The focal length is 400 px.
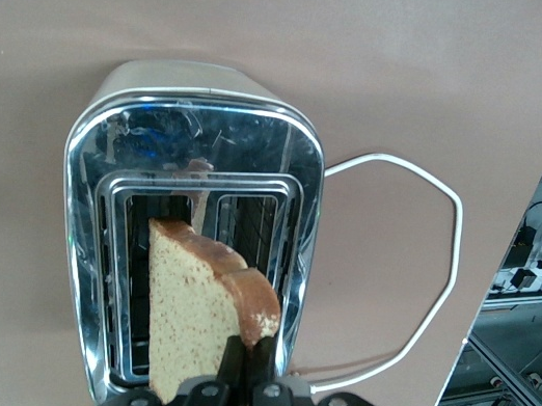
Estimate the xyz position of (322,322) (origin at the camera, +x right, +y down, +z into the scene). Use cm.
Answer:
(7.2, 16.7, 55.6)

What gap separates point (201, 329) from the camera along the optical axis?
0.182m

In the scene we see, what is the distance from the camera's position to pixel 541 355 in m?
2.108

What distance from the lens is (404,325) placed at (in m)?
0.604

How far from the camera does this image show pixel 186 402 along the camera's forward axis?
0.112 m

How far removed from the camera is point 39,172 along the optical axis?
1.248 ft

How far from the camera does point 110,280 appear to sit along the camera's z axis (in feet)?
0.816

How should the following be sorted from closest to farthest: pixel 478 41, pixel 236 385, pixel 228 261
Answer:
pixel 236 385, pixel 228 261, pixel 478 41

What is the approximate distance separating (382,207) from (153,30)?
322 mm

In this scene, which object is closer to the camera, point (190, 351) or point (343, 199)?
point (190, 351)

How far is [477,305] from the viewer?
628mm

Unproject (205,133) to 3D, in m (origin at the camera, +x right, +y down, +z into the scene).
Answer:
(-0.036, -0.038, 0.224)

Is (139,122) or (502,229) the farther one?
(502,229)

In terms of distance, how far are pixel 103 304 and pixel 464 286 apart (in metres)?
0.533

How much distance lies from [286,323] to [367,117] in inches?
9.96

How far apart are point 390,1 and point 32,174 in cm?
38.4

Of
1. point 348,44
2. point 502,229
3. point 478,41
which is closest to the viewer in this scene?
point 348,44

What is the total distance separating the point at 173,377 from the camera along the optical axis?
0.717ft

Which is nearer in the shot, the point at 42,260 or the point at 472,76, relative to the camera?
the point at 42,260

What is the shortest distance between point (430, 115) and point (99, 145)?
1.244ft

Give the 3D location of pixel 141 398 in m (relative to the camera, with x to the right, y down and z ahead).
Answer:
(-0.036, 0.055, 0.111)

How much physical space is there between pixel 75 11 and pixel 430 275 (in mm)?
528

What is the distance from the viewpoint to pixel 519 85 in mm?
476
